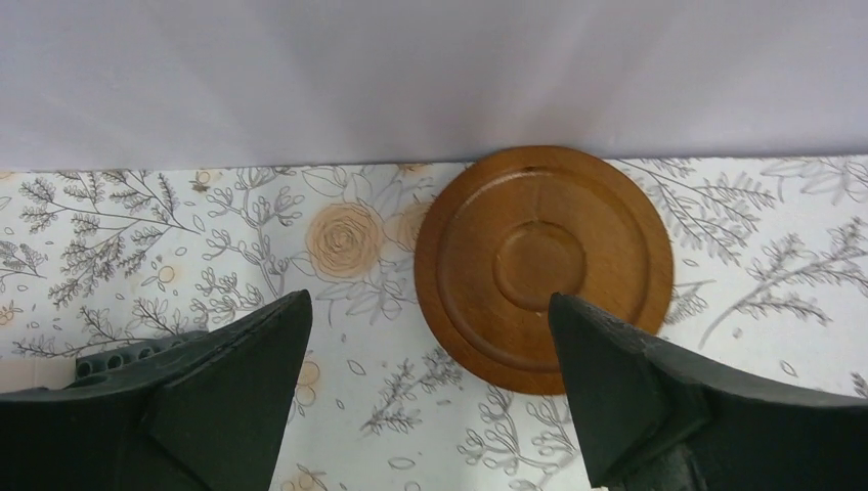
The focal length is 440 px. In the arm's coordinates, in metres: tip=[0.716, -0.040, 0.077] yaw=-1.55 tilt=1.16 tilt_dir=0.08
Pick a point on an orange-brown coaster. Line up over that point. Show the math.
Orange-brown coaster: at (544, 225)
Spot straight below the gripper: (444, 321)
Offset right in the picture ~ 0.045 m
Offset up in the picture ~ 0.042 m
Picture right, in the arm's axes = (cos(yaw), sin(yaw)) = (cos(-1.55), sin(-1.55)) = (0.021, -1.000)
Picture up, in the arm's axes = (-sin(yaw), cos(yaw)) = (1.000, 0.021)
Move = offset right * picture right + offset up * picture up = 0.045 * (0.021, -1.000) + 0.042 * (1.000, 0.021) = (0.043, -0.044) m
Goal = tip + move = (0.716, -0.040) + (0.043, -0.044) = (0.759, -0.084) m
Distance to move = sqrt(0.043**2 + (-0.044)**2) = 0.062 m
Already lined up (within 0.02 m)? 0.062 >= 0.02, so no
